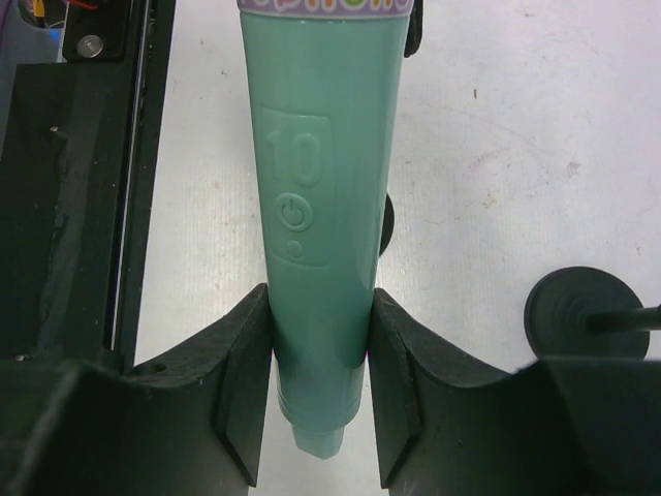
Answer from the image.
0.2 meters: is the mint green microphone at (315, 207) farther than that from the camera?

No

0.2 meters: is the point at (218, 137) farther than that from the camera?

Yes

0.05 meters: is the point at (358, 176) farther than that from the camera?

Yes

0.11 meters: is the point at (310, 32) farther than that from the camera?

No

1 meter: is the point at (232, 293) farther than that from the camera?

No

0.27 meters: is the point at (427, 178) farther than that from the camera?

Yes

